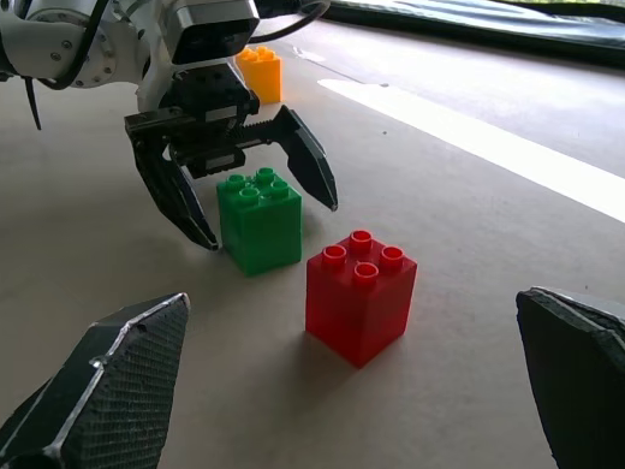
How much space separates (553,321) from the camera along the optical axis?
0.269ft

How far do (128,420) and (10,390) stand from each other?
0.132 m

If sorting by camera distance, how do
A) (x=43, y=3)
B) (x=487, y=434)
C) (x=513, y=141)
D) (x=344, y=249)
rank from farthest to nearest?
1. (x=513, y=141)
2. (x=43, y=3)
3. (x=344, y=249)
4. (x=487, y=434)

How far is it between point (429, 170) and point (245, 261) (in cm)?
15.7

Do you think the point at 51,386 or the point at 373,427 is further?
the point at 373,427

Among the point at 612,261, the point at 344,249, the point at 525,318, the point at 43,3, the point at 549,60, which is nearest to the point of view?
the point at 525,318

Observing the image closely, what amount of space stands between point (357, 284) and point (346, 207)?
0.382ft

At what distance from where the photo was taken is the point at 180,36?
0.224 metres

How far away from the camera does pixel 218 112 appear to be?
0.264m

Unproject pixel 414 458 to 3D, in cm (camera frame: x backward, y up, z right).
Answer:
(-14.9, -7.3, 3.3)

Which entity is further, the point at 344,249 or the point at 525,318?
the point at 344,249

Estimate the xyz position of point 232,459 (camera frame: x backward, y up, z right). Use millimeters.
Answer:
(-148, -72, -26)

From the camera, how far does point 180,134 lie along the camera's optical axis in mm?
264

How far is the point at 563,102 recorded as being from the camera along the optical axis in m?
0.434

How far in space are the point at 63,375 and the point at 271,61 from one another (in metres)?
0.383

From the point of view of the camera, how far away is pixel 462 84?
48.0 centimetres

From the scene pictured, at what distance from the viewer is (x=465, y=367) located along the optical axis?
0.182 m

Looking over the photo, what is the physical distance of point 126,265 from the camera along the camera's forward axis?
23.3 centimetres

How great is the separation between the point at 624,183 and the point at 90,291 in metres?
0.324

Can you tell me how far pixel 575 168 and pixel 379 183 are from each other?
0.140m

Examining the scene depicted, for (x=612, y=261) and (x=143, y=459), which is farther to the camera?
(x=612, y=261)

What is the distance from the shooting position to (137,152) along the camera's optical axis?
9.89 inches

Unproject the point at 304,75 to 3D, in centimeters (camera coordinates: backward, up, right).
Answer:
(-50.2, 16.6, -0.8)
